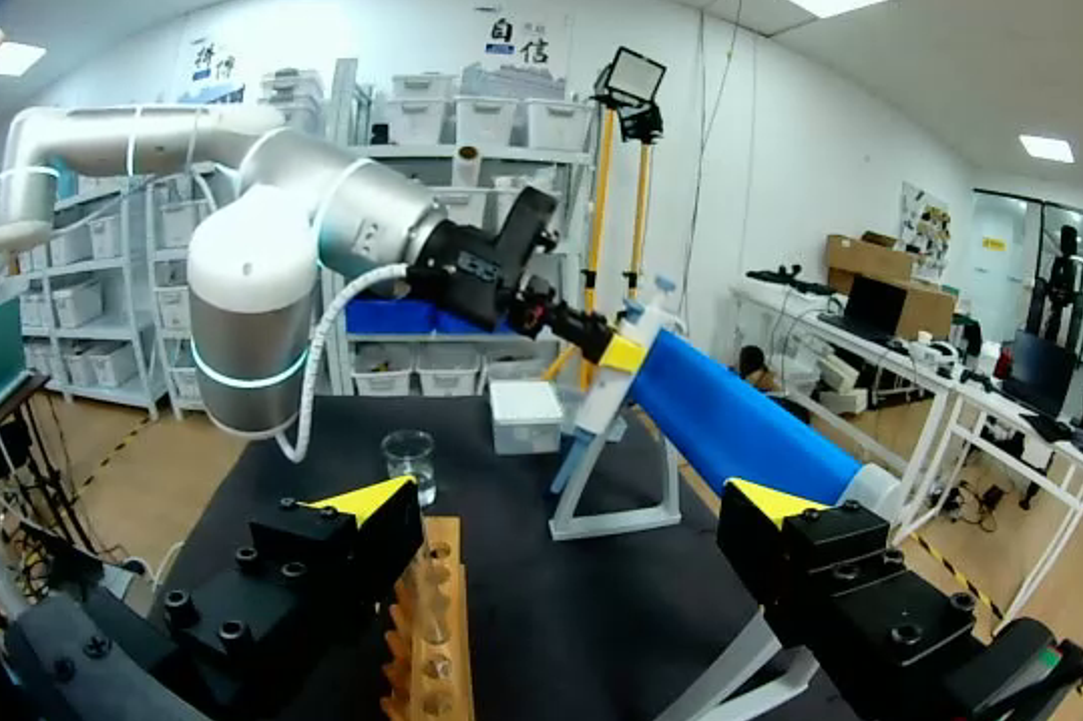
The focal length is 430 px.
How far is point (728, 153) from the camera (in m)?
2.507
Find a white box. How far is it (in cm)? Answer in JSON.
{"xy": [527, 406], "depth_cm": 64.9}
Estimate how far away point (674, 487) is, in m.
0.479
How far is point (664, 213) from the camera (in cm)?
250.9
